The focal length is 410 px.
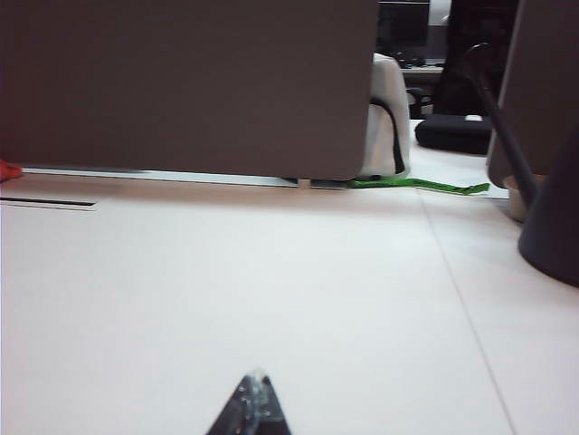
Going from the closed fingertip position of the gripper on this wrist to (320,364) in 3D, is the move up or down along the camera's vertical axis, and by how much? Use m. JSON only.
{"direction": "down", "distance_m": 0.084}

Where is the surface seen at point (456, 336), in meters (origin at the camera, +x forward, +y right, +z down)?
(0.373, 0.146, 0.108)

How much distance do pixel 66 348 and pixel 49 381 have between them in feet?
0.121

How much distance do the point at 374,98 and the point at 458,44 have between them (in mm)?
2625

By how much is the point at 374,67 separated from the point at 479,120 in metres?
0.499

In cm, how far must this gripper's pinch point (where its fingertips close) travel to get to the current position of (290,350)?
26.9

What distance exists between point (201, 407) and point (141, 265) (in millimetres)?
228

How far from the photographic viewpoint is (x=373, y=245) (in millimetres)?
536

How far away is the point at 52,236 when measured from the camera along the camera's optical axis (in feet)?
1.792

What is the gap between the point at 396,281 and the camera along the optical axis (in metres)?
0.456

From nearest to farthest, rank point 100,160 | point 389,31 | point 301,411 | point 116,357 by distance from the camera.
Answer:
1. point 301,411
2. point 116,357
3. point 100,160
4. point 389,31

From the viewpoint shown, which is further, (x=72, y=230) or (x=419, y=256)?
(x=72, y=230)

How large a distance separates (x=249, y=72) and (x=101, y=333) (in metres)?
0.447

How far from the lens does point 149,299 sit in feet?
1.374

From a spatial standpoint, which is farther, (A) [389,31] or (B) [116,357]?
(A) [389,31]

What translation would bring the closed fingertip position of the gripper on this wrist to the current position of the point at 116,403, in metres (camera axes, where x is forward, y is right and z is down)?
(0.204, -0.121, 0.099)

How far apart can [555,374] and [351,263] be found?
0.741 feet

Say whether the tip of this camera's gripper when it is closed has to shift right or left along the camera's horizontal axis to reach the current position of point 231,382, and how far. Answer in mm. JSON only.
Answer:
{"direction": "left", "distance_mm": 40}

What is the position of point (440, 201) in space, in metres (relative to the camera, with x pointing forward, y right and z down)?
(0.681, 0.240, -0.024)

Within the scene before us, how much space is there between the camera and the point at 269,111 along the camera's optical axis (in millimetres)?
673

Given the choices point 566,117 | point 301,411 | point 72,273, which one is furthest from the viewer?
point 566,117

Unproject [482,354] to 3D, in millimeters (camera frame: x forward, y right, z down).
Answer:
(352, 160, 118)

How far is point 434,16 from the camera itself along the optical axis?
3651 mm

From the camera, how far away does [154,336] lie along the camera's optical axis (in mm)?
367

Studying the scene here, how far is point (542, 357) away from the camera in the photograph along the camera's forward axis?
1.146 ft

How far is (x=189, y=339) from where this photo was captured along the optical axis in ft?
1.198

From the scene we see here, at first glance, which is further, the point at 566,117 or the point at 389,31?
the point at 389,31
